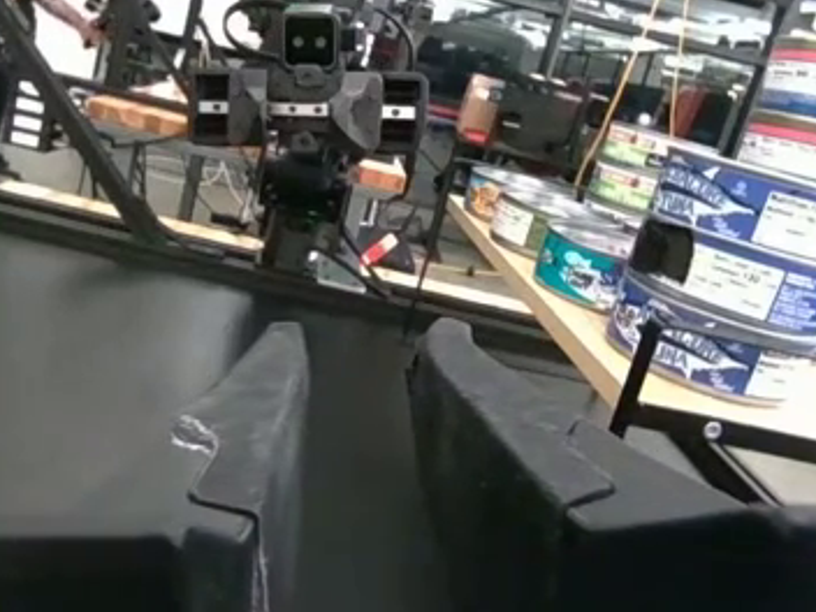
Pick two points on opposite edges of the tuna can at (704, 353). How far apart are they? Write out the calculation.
Physical size ≈ 3.2 cm
Edges: (691, 386), (718, 319)
Size in the image = √((718 − 691)² + (386 − 319)²) = 72 px
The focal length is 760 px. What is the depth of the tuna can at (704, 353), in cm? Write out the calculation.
Distance from the camera = focal length × physical size ÷ size in the image = 760 × 3.2 ÷ 72 = 33.8 cm
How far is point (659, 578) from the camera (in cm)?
4.7
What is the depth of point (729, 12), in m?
3.56
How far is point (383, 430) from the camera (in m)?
0.54
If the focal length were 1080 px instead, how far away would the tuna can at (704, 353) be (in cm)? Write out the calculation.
Distance from the camera = focal length × physical size ÷ size in the image = 1080 × 3.2 ÷ 72 = 48.0 cm
